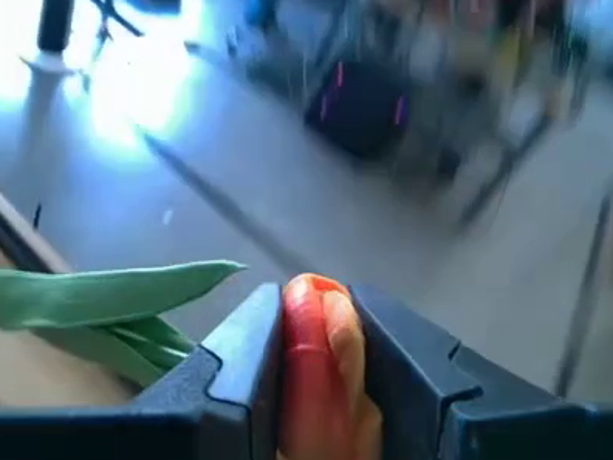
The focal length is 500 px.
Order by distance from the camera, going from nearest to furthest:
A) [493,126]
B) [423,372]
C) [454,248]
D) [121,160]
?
[423,372] < [121,160] < [454,248] < [493,126]

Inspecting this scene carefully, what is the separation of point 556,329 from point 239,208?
69.60 inches

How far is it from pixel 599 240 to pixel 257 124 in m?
2.438

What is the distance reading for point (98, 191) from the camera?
1904 millimetres

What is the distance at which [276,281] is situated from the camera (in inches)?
78.80

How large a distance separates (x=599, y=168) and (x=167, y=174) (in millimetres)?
3119

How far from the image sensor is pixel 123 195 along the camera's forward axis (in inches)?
76.58

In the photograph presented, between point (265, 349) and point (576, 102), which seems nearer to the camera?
point (265, 349)

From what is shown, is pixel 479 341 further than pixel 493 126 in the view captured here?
No

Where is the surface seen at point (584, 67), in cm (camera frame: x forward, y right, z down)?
(342.9, 185.0, -108.9)

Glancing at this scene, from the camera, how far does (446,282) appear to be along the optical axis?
2.550 m

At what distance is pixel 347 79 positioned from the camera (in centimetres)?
284.1

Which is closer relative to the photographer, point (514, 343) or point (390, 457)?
point (390, 457)

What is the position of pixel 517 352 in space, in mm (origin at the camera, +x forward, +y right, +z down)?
(2390, 972, 564)

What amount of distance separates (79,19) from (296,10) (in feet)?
4.650

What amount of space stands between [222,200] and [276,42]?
1.780 m

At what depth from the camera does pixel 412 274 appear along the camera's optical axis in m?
2.462

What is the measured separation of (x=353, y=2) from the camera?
10.330 feet

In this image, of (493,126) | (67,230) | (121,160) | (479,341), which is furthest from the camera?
(493,126)

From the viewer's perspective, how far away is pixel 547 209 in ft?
11.874

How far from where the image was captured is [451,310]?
2.394 metres

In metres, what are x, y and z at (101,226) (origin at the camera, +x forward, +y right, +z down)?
(1.780, -0.749, -0.011)

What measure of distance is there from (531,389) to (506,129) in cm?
368.9
